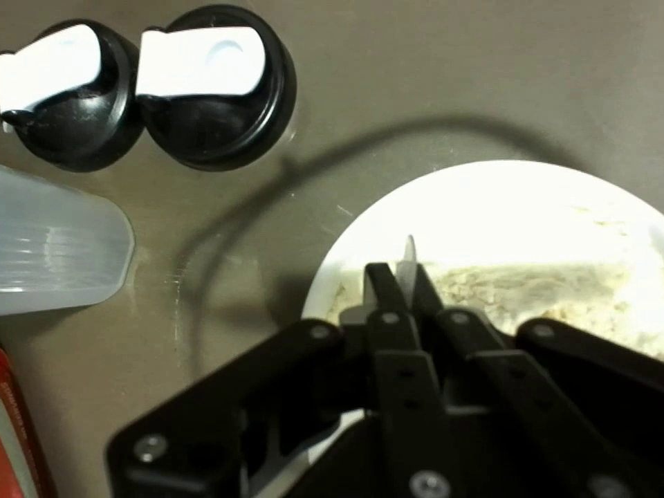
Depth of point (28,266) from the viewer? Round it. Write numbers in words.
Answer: twenty-five centimetres
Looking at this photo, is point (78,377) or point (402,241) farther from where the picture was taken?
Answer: point (78,377)
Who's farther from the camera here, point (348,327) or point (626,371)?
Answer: point (348,327)
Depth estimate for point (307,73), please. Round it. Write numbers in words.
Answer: thirty centimetres
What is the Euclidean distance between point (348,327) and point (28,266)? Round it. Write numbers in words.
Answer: nineteen centimetres
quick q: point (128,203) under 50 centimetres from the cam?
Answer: yes
